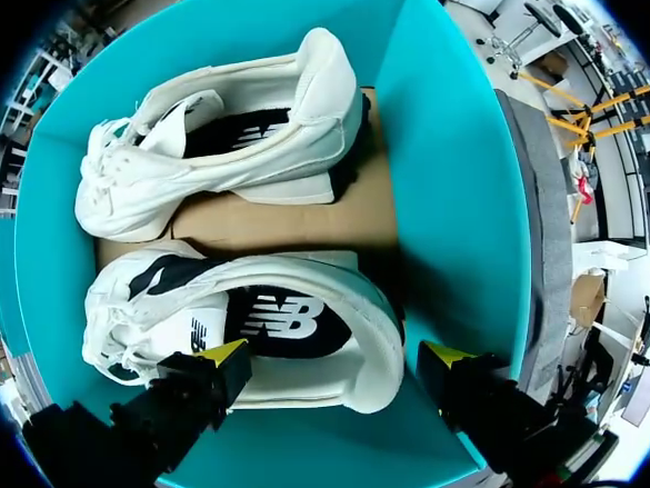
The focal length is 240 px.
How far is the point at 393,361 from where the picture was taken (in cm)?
7.6

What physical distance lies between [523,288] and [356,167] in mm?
162

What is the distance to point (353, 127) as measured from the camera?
119 millimetres

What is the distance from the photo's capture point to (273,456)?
9.7cm

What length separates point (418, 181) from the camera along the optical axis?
0.146 metres

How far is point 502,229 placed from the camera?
0.072 metres

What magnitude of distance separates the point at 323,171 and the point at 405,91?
8.5cm

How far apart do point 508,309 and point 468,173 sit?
0.205 feet

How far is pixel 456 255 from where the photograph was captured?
11.0 cm

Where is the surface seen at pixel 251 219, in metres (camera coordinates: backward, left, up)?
(-0.192, 0.062, 0.021)

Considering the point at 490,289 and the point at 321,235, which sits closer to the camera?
the point at 490,289

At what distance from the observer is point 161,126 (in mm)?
92

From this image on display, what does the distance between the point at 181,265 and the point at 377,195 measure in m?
0.161

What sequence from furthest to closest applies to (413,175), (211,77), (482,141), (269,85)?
(413,175) > (269,85) > (211,77) > (482,141)

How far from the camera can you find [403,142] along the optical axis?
15.6 centimetres

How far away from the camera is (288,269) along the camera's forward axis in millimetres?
105

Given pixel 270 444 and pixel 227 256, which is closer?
pixel 270 444

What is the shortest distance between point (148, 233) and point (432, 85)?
24.8cm

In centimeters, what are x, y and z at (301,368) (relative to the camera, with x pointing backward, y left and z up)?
(-13.1, 1.5, -7.7)

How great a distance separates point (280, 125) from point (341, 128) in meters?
0.065

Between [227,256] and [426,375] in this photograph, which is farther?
[227,256]

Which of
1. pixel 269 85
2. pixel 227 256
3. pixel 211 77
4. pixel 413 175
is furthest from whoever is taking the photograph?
pixel 227 256

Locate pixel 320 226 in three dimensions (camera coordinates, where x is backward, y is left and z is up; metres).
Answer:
(-0.194, 0.004, 0.015)
